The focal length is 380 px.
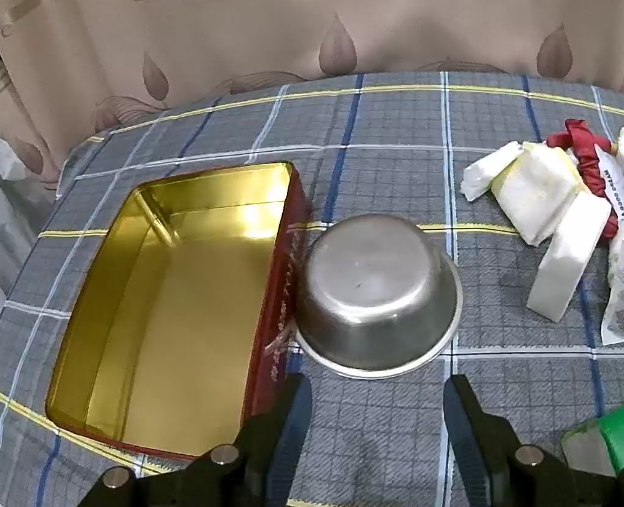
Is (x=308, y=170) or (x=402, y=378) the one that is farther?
(x=308, y=170)

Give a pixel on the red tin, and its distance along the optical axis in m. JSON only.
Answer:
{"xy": [166, 312], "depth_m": 0.300}

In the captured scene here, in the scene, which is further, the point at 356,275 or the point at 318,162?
the point at 318,162

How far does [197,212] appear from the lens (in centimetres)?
36.6

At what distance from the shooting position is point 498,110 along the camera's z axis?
37.5 cm

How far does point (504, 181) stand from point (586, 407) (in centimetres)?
19.2

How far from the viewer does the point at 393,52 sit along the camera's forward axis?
0.422m

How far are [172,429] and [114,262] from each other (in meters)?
0.161

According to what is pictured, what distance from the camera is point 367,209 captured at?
323mm

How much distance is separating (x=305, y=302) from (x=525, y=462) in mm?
187

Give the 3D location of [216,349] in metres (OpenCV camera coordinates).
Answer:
(-0.073, 0.070, 0.269)

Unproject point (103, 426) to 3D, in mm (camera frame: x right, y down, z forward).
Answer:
(-174, 132, 247)

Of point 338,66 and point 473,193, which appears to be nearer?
point 473,193

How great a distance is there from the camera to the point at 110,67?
0.498 metres

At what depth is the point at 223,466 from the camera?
73mm

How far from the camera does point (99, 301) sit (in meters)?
0.293

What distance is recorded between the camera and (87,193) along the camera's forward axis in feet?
1.505

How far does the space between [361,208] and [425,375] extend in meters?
0.157
